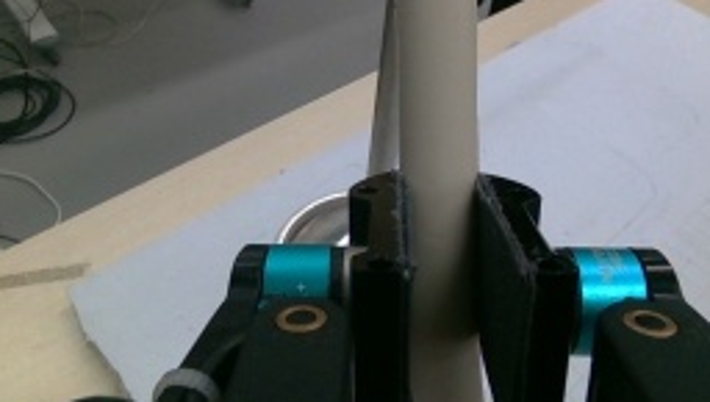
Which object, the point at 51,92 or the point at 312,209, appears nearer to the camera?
the point at 312,209

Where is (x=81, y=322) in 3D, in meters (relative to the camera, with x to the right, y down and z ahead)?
(-0.186, 0.083, 0.420)

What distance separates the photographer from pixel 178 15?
1.816 m

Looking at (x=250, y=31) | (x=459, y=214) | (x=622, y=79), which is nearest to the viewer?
(x=459, y=214)

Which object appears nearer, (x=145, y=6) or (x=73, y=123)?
(x=73, y=123)

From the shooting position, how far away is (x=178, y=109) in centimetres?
155.0

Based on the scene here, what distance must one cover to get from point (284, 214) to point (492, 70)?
296mm

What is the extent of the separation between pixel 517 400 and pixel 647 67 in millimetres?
691

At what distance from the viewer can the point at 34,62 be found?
1.617 m

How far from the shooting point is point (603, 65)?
2.183 ft

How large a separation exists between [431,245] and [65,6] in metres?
1.990

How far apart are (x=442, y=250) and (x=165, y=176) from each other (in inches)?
18.20

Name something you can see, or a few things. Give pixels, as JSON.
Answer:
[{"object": "wooden handle", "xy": [439, 73]}]

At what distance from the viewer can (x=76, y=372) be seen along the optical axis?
0.404 meters

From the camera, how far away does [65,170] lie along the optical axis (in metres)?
1.391

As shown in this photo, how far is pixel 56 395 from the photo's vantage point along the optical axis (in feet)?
1.295

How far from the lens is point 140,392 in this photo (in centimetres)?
39.1

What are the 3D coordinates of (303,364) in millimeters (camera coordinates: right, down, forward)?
(-5, 17, 62)
